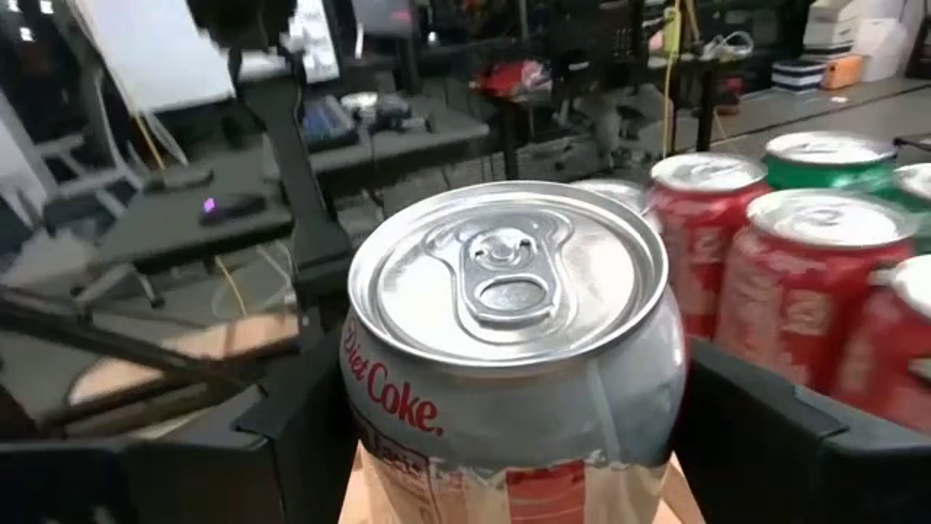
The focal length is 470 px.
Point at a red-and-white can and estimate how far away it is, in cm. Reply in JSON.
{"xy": [709, 182], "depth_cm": 23.7}
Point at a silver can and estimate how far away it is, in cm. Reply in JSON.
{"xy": [512, 348], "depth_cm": 6.7}
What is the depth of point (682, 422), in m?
0.088
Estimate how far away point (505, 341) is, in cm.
6.8
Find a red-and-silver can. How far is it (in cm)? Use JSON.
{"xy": [822, 235], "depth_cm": 18.0}
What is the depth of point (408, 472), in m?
0.074
